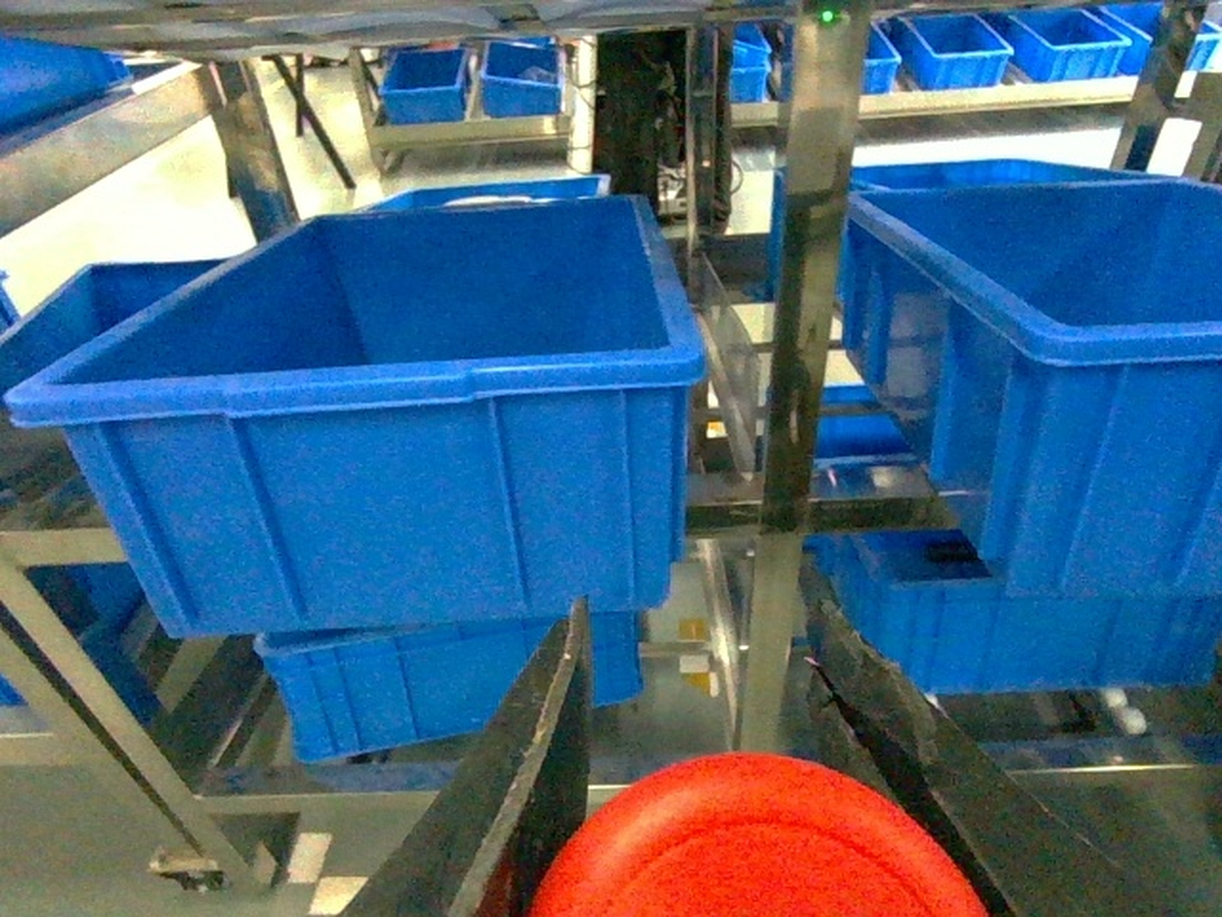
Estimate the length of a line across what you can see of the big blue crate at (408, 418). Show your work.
Physical size ≈ 31.6 cm
Opposite edges: (70, 440), (687, 400)
Size in pixels = √((687 - 70)² + (440 - 400)²) = 618 px
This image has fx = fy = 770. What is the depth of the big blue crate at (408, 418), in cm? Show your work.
Depth = focal length × physical size / size in pixels = 770 × 31.6 / 618 = 39.4 cm
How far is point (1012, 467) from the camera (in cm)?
44.0
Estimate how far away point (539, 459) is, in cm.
40.5
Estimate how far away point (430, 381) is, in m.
0.367
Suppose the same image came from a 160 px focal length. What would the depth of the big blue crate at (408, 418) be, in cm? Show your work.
Depth = focal length × physical size / size in pixels = 160 × 31.6 / 618 = 8.2 cm
